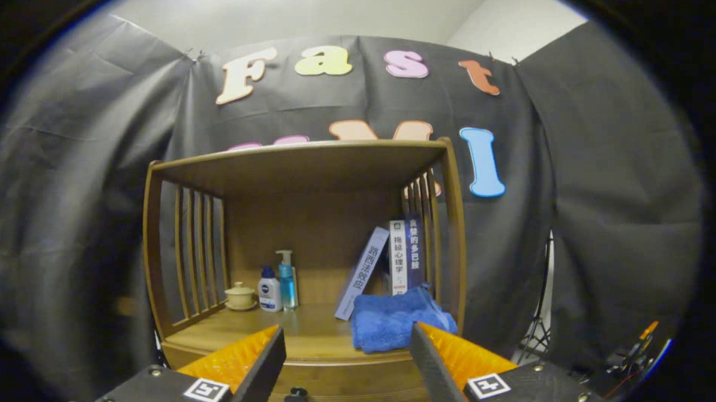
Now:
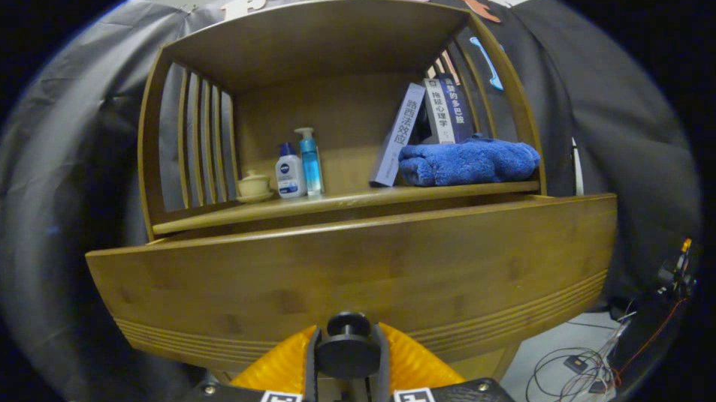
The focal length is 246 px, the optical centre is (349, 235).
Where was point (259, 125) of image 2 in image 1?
[246, 232]
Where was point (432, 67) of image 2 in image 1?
[407, 188]
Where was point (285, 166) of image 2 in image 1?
[265, 286]
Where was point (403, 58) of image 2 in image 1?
[381, 180]
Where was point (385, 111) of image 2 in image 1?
[358, 232]
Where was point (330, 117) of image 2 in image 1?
[309, 234]
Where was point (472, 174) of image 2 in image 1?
[389, 347]
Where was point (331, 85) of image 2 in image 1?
[312, 203]
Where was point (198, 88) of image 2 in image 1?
[191, 205]
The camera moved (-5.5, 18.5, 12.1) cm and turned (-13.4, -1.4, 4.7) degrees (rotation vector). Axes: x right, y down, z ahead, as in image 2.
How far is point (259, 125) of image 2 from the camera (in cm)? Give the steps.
Same point in image 1: (246, 232)
Lens distortion: too large to triangulate
Depth ≈ 52.9 cm
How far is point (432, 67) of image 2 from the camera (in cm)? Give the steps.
Same point in image 1: (407, 188)
Lens distortion: too large to triangulate
Depth ≈ 44.3 cm
